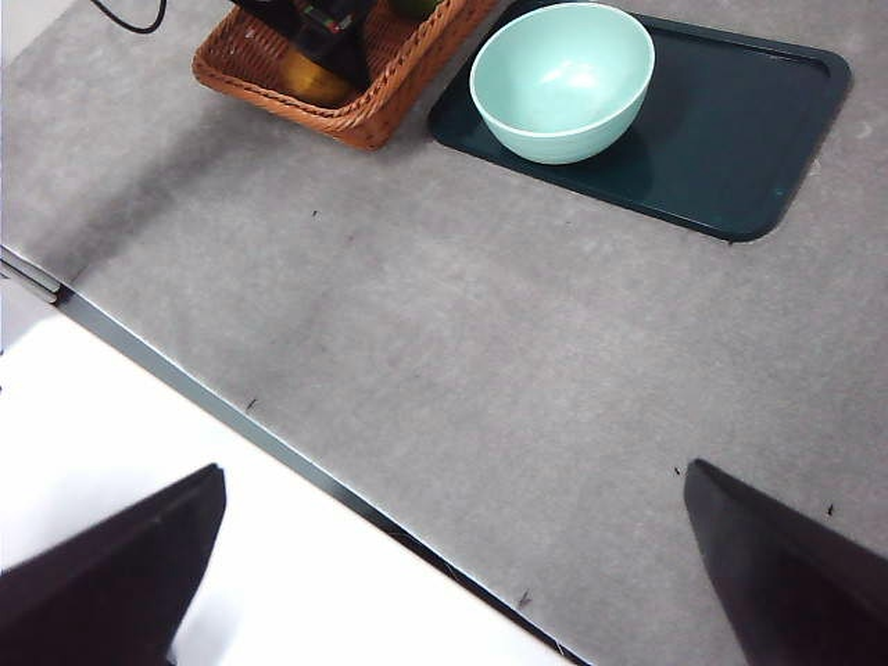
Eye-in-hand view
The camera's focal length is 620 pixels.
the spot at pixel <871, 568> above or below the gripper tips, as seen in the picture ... below
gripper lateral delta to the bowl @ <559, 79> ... right by 7.8 centimeters
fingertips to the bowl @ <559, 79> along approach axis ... 39.8 centimeters
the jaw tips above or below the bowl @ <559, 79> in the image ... below
